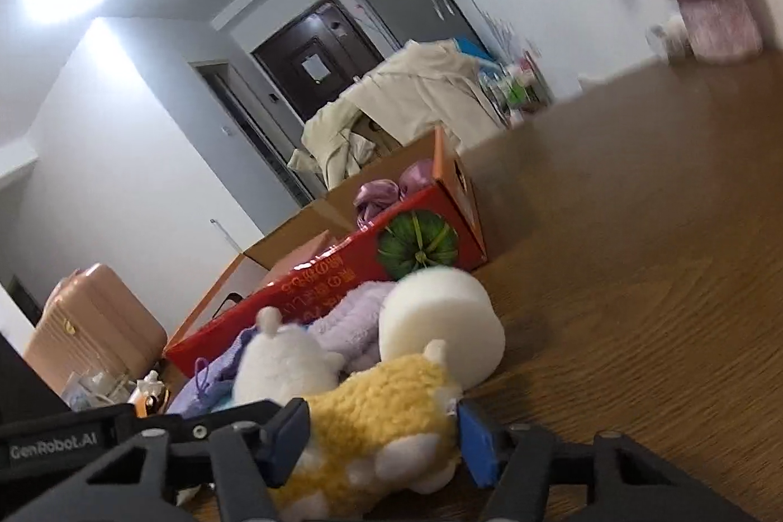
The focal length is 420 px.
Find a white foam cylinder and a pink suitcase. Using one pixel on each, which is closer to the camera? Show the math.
White foam cylinder: pixel (440, 326), depth ≈ 18.4 cm
Pink suitcase: pixel (96, 331), depth ≈ 59.3 cm
Compare the depths: 18.4 < 59.3
Closer to the camera: white foam cylinder
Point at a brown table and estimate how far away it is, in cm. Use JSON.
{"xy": [661, 298], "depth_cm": 16.7}
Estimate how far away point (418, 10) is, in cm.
230.0
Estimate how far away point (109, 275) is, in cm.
66.2
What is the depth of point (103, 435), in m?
0.109
